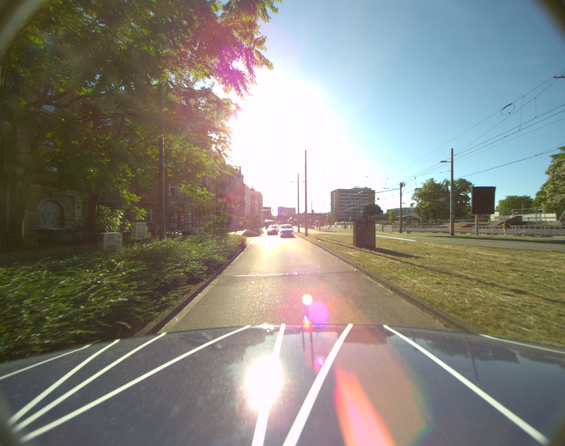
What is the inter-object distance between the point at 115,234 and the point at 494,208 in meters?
34.8

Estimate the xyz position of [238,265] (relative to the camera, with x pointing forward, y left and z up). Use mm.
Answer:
(8283, 1879, -1680)

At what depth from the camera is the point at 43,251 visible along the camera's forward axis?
9.06 meters

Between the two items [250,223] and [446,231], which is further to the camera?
[446,231]

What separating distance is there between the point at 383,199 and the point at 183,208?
3121 cm

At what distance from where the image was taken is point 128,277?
352cm

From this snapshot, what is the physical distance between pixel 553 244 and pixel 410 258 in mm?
16907

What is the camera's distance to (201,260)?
597cm

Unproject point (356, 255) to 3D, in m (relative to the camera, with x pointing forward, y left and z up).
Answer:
(9.82, -3.60, -1.52)

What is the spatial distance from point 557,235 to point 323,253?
25302mm

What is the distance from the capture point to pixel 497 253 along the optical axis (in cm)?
1134

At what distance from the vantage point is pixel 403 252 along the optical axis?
1154cm

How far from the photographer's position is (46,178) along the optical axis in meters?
13.0

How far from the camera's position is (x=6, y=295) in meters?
2.28

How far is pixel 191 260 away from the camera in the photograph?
5774mm

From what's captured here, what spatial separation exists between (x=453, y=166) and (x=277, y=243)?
22.0 meters

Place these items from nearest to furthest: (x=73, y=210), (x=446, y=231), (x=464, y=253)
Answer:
(x=464, y=253)
(x=73, y=210)
(x=446, y=231)

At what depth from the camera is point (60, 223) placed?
14.0 m

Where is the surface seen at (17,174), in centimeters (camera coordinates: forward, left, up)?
(1154, 1549, 296)

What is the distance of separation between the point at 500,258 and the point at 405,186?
25.3 meters

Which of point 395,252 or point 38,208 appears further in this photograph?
point 38,208

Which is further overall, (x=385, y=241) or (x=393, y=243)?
(x=385, y=241)

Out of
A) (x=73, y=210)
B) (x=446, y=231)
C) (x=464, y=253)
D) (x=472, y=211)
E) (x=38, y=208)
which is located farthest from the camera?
(x=446, y=231)
